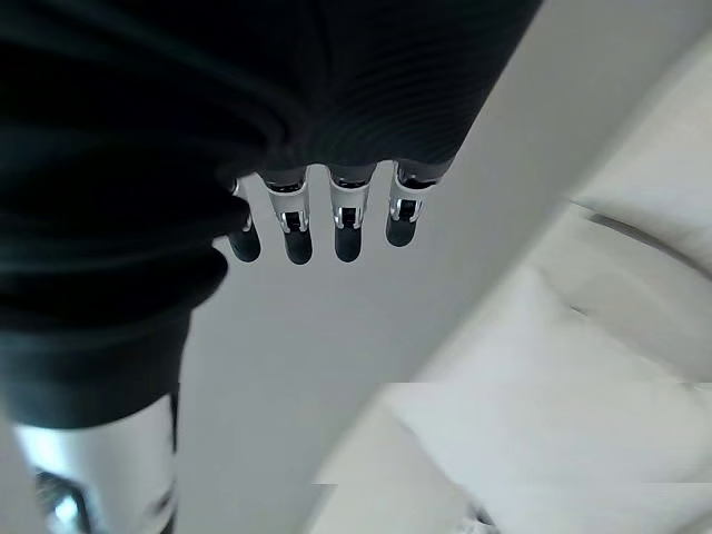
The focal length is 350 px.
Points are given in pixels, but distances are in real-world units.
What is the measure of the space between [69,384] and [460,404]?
0.613 metres

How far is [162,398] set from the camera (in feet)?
0.202

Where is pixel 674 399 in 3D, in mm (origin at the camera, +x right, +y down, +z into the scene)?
(408, 141, 424)

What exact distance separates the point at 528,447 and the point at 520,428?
2.6 centimetres

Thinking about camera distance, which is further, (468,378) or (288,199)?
(468,378)

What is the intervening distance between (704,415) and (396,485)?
0.501 metres

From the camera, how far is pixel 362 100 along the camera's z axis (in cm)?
7.2

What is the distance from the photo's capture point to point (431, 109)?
7.9 cm

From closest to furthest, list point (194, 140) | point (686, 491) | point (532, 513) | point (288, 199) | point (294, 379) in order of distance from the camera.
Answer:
point (194, 140) < point (288, 199) < point (686, 491) < point (532, 513) < point (294, 379)

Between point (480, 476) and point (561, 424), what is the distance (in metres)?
0.151

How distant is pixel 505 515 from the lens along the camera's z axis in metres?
0.509

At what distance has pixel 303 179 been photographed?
5.86 inches

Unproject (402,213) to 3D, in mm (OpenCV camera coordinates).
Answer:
(32, -36, 176)

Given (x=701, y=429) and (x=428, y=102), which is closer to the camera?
(x=428, y=102)

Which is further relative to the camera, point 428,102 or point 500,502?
point 500,502

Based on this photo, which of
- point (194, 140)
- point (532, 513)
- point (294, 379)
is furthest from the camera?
point (294, 379)

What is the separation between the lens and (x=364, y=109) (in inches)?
2.94

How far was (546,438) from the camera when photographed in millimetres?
485

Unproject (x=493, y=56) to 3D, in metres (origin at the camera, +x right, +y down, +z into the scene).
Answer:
(0.030, -0.044, 0.067)

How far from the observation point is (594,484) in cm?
44.6

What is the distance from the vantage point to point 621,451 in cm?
43.6

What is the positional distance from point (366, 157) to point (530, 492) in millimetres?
575
